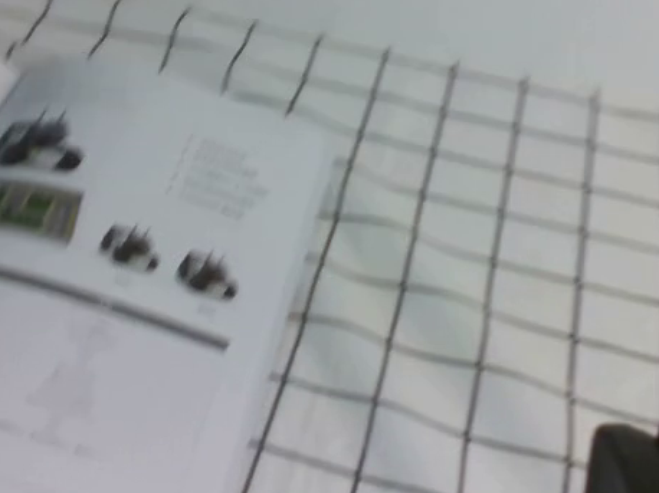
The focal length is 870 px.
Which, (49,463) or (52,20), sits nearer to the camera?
(49,463)

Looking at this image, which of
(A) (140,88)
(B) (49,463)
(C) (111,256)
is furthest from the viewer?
(A) (140,88)

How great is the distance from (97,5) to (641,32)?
1.225 feet

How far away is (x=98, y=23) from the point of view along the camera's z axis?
619mm

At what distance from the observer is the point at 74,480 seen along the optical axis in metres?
0.385

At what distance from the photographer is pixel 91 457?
393mm

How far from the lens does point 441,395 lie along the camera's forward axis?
1.463 ft

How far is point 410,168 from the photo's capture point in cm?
55.1

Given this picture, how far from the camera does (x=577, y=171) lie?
1.836 feet

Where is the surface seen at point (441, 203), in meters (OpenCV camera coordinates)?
(0.068, -0.026, 0.534)

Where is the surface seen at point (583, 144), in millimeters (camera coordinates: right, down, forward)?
(165, -66, 576)

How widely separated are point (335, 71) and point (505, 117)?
119mm

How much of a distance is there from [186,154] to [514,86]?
0.778 ft

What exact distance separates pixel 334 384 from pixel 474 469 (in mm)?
80

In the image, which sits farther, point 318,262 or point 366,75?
point 366,75

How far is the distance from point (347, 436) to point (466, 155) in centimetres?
21.6

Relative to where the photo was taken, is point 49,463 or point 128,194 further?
point 128,194

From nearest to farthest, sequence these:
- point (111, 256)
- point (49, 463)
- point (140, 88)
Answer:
point (49, 463)
point (111, 256)
point (140, 88)

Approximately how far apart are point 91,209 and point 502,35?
298 millimetres

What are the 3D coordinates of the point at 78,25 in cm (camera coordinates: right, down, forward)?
(-17.7, -15.7, 61.7)

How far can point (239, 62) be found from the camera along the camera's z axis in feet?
1.977

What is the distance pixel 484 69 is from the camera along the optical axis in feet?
2.012

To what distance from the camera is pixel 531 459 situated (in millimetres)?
428
